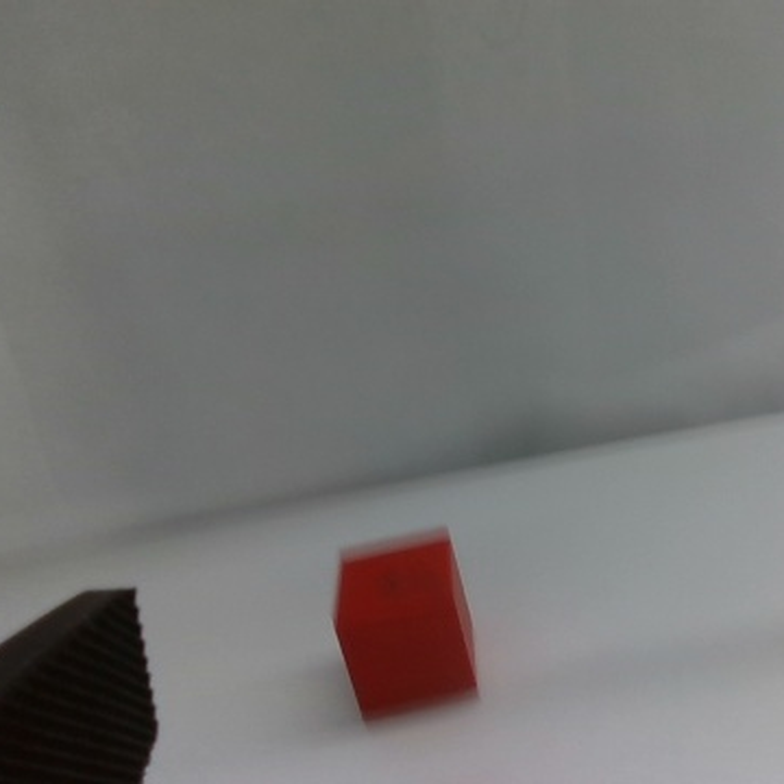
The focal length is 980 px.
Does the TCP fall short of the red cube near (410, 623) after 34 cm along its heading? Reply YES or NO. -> NO
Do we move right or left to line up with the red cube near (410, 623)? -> Left
